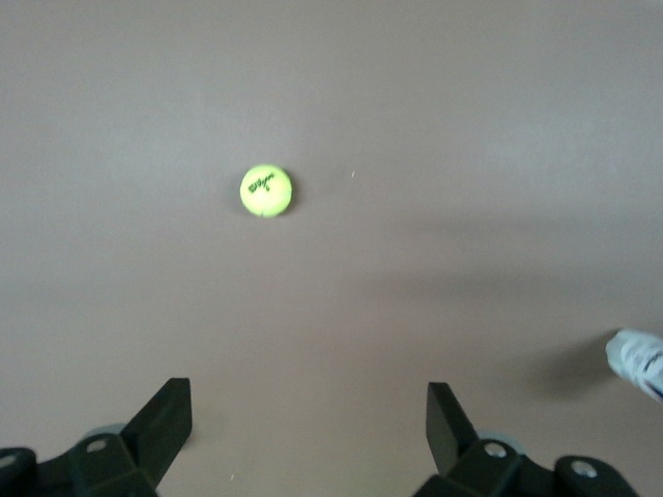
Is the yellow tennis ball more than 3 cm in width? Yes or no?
Yes.
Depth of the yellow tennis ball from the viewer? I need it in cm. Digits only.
52.2
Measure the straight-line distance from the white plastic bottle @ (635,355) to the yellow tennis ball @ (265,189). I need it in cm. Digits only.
56.1
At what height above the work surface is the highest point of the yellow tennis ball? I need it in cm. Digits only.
6.2
